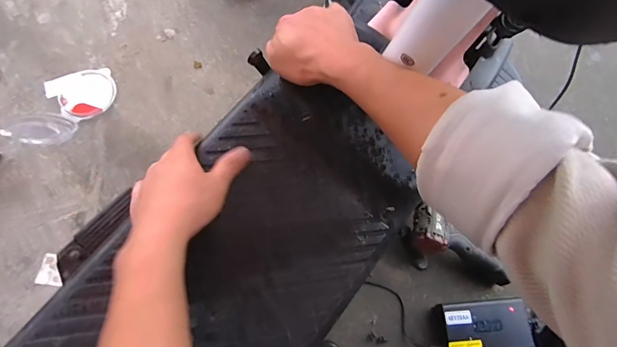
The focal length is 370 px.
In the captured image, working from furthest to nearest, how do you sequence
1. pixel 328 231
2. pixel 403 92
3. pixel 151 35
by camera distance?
1. pixel 151 35
2. pixel 328 231
3. pixel 403 92

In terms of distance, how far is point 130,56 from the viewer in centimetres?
85.9

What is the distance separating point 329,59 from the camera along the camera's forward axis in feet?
1.175

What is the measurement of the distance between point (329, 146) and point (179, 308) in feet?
0.731

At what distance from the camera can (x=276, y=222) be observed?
40.9 cm

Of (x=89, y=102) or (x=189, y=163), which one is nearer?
(x=189, y=163)

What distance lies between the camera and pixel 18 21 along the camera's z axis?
0.905m

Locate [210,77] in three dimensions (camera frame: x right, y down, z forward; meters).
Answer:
(-0.215, -0.212, 0.839)

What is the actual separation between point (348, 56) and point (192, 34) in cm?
64.0

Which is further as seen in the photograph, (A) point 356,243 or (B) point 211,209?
(A) point 356,243

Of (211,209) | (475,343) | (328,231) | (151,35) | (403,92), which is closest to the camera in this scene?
(403,92)

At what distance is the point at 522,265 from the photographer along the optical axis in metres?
0.251

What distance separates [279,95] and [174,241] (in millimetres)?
201

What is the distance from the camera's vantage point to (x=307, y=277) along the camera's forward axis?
1.327ft

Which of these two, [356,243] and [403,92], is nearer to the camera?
[403,92]

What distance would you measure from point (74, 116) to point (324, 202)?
0.648m

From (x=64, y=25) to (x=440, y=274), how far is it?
38.69 inches

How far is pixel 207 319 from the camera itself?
38.3 cm

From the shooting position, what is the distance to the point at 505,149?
247 mm

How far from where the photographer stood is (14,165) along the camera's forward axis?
2.542 ft

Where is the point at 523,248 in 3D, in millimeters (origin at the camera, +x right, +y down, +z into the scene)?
(147, 51, 246)

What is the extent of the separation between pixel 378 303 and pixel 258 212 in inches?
14.63

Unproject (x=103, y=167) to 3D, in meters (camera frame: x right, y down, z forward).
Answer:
(-0.408, -0.012, 0.770)
